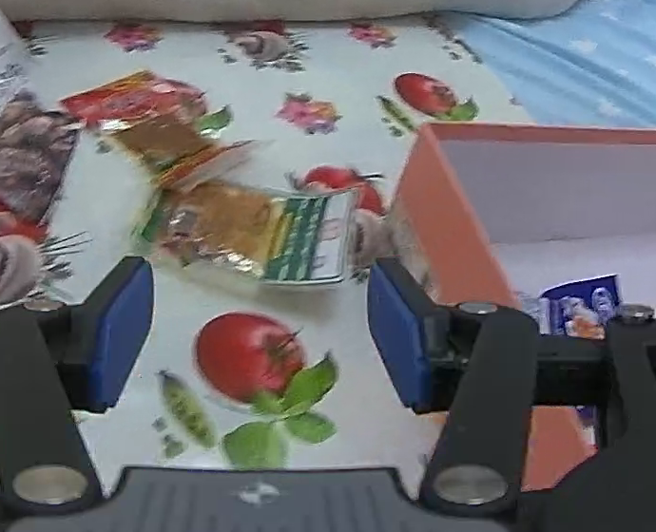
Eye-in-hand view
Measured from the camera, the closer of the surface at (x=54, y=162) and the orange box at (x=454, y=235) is the orange box at (x=454, y=235).
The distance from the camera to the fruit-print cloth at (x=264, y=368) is 0.436 m.
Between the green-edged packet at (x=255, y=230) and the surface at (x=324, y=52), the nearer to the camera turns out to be the green-edged packet at (x=255, y=230).
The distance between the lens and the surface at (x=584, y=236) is 0.592 m.
